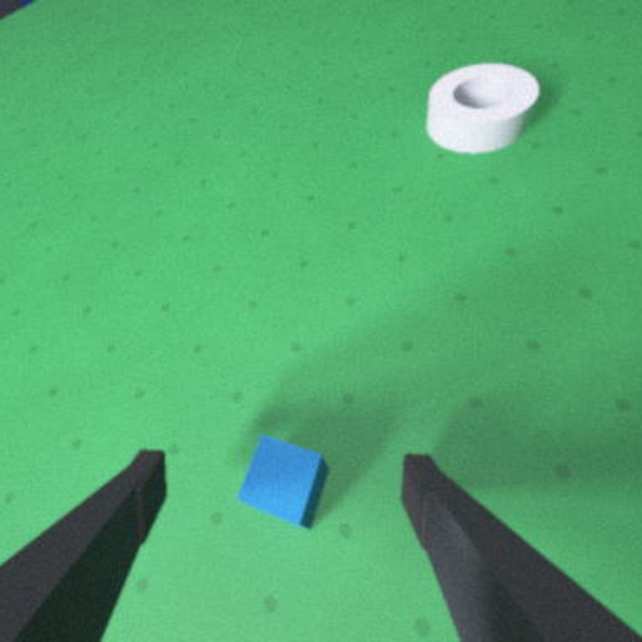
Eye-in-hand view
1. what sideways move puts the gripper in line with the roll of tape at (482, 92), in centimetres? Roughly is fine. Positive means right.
+12
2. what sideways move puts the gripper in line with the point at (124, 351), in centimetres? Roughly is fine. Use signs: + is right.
-9
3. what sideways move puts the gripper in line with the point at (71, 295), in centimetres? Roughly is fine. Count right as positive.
-13
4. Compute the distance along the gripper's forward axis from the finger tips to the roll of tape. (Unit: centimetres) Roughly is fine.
14
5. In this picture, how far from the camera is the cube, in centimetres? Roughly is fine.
14
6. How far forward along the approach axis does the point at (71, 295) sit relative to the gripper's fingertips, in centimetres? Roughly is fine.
11
